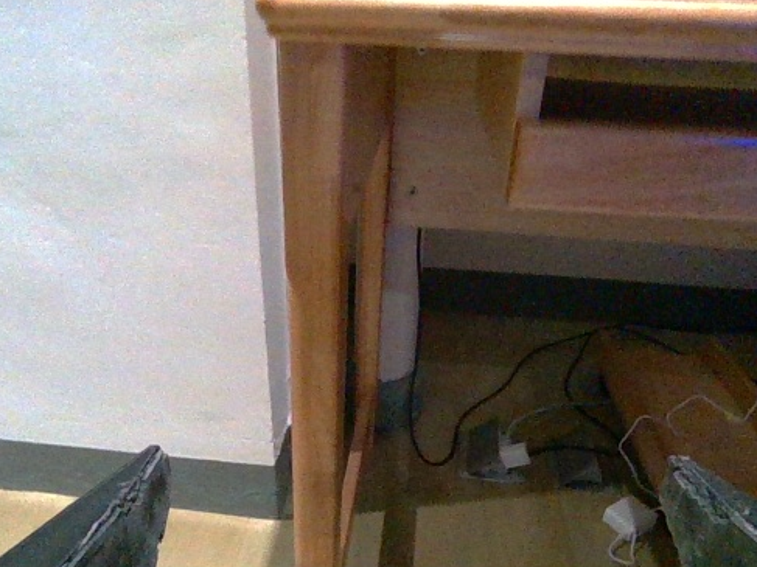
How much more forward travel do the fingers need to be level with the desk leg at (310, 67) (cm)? 29.2 centimetres
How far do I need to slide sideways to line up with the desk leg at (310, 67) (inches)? 1.4 inches to the left
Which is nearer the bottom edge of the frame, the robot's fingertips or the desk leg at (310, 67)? the robot's fingertips
